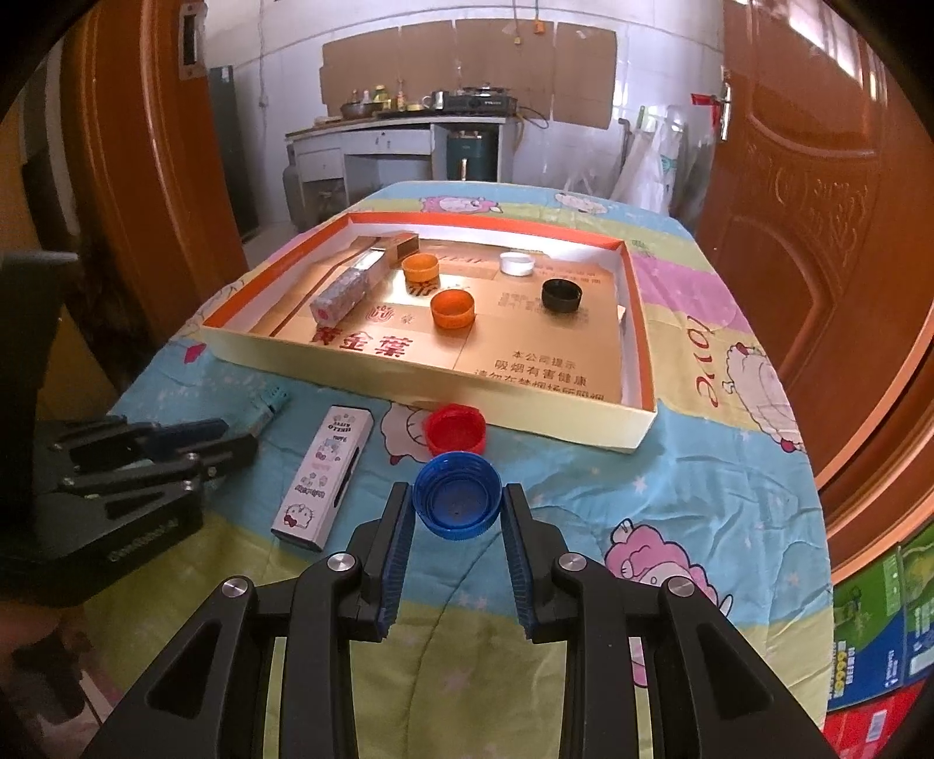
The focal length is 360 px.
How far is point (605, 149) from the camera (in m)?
1.531
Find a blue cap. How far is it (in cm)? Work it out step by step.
Pixel: (455, 491)
Endpoints: (426, 464), (489, 526)
Apparent span = sqrt((489 - 426)**2 + (526 - 464)**2) = 88 px
Physical span ~ 3.0 cm
Depth = focal length * physical span / apparent span = 360 * 3.0 / 88 = 12.3 cm
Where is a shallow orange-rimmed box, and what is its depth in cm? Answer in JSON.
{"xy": [620, 425], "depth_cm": 16.2}
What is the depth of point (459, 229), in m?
0.341
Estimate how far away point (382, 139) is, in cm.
139.8
